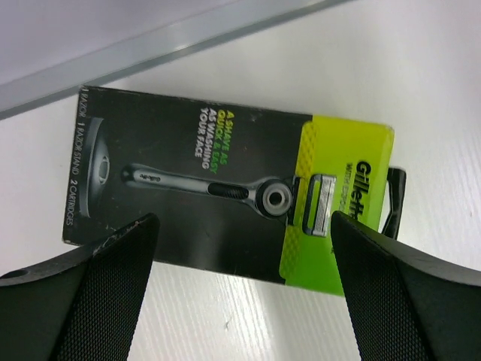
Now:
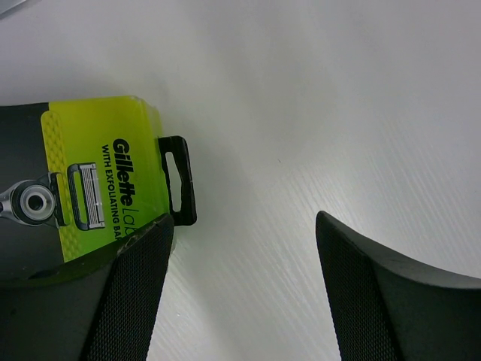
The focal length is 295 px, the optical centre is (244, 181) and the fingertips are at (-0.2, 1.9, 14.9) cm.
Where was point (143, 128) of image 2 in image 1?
[386, 156]
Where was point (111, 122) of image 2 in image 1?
[361, 144]
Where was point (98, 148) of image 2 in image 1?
[343, 164]
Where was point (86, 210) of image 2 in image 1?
[315, 217]
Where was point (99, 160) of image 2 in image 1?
[341, 176]
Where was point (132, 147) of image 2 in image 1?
[373, 172]
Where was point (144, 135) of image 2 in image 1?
[385, 163]
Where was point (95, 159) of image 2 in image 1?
[337, 173]
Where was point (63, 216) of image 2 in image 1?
[294, 217]
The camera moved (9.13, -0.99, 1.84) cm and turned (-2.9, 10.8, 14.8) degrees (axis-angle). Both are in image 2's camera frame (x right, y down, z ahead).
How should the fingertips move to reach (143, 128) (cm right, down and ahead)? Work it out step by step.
Match in image 1: (386, 156)
Lens distortion: small
Corrected for the turn = (386, 156) rotated by (2.9, -10.8, -14.8) degrees = (312, 117)
Disparity in x = 312 - 143 = 169 px
Pixels from centre = 312 - 244 = 68 px
Depth = (focal length × move right - pixels from centre × move ahead) / disparity = (295 × 9.13 - 68 × 1.84) / 169 = (2693.35 - 125.12) / 169 = 2568.23 / 169 = 15.2 cm
Right of the camera = (x - centre x) × depth / focal length = (143 - 244) × 15.2 / 295 = -5.2 cm
Down from the camera = (y - centre y) × depth / focal length = (128 - 181) × 15.2 / 295 = -2.7 cm
From the fingertips = (right, down, depth) - fingertips = (-5.2, -2.7, 15.2) - (-0.2, 1.9, 14.9) = (-5.0, -4.6, 0.3) cm
Would closing now pinch that exact spot? no
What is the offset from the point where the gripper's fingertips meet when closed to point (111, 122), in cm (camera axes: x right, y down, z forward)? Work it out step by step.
Match in image 1: (361, 144)
Lens distortion: small
Corrected for the turn = (361, 144) rotated by (2.9, -10.8, -14.8) degrees = (287, 110)
Disparity in x = 287 - 111 = 176 px
Pixels from centre = 287 - 244 = 43 px
Depth = (focal length × move right - pixels from centre × move ahead) / disparity = (295 × 9.13 - 43 × 1.84) / 176 = (2693.35 - 79.12) / 176 = 2614.23 / 176 = 14.9 cm
Right of the camera = (x - centre x) × depth / focal length = (111 - 244) × 14.9 / 295 = -6.7 cm
Down from the camera = (y - centre y) × depth / focal length = (122 - 181) × 14.9 / 295 = -3.0 cm
From the fingertips = (right, down, depth) - fingertips = (-6.7, -3.0, 14.9) - (-0.2, 1.9, 14.9) = (-6.5, -4.9, 0.0) cm
Would closing now pinch that exact spot? no
